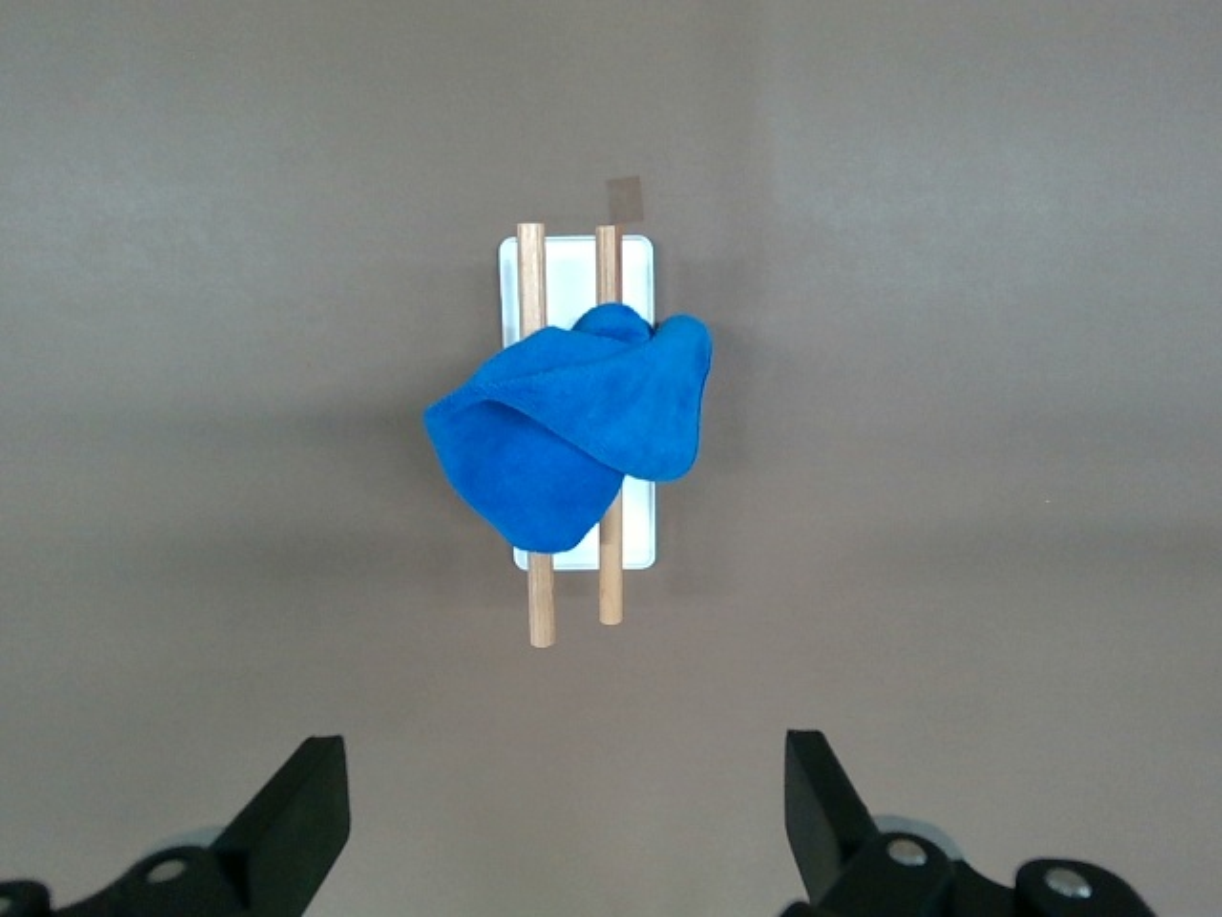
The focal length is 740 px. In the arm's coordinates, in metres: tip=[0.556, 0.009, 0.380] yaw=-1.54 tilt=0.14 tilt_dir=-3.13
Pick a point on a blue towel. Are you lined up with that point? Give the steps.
Blue towel: pixel (569, 430)
Where the gripper would land: (598, 477)
Offset right in the image ≈ -0.013 m
Offset up in the image ≈ 0.033 m
Image right, in the arm's axes = (cos(yaw), sin(yaw)) = (cos(-1.54), sin(-1.54)) = (0.031, -1.000)
Image up, in the arm's axes = (-sin(yaw), cos(yaw)) = (1.000, 0.031)
Move = offset right × image right + offset up × image up = -0.013 × (0.031, -1.000) + 0.033 × (1.000, 0.031) = (0.033, 0.014) m
Target = tip + move = (0.556, 0.009) + (0.033, 0.014) = (0.589, 0.023) m
Distance to move = √(0.033² + 0.014²) = 0.036 m
Lined up (within 0.02 m)? 0.036 ≥ 0.02, so no
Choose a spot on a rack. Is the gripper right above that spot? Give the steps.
Rack: pixel (642, 545)
Where the gripper would land: (598, 477)
Offset right in the image ≈ 0.026 m
Offset up in the image ≈ -0.084 m
Image right, in the arm's axes = (cos(yaw), sin(yaw)) = (cos(-1.54), sin(-1.54)) = (0.031, -1.000)
Image up, in the arm's axes = (-sin(yaw), cos(yaw)) = (1.000, 0.031)
Move = offset right × image right + offset up × image up = 0.026 × (0.031, -1.000) + (-0.084) × (1.000, 0.031) = (-0.083, -0.029) m
Target = tip + move = (0.556, 0.009) + (-0.083, -0.029) = (0.473, -0.020) m
Distance to move = √((-0.083)² + (-0.029)²) = 0.088 m
Lined up (within 0.02 m)? 0.088 ≥ 0.02, so no
